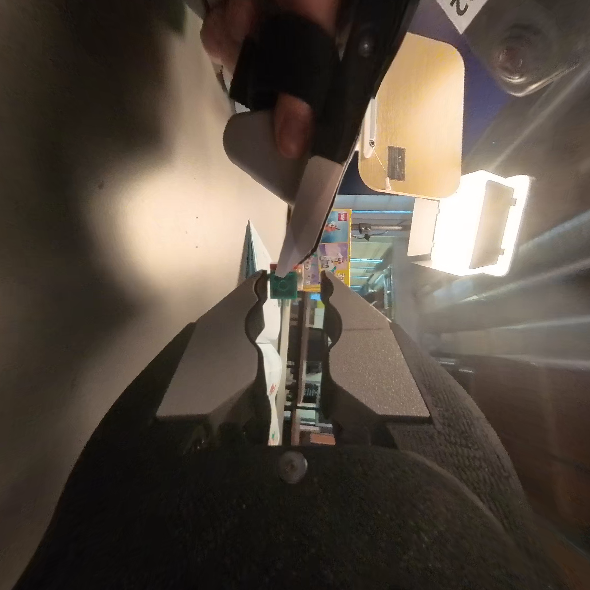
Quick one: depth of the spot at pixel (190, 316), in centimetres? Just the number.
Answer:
14.8
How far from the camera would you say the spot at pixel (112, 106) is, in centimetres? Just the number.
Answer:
8.8
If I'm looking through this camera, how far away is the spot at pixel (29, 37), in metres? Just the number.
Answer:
0.063
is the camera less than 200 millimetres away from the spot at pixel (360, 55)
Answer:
Yes
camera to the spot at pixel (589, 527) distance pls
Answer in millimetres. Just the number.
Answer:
2076
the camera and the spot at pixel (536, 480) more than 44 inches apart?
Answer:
Yes
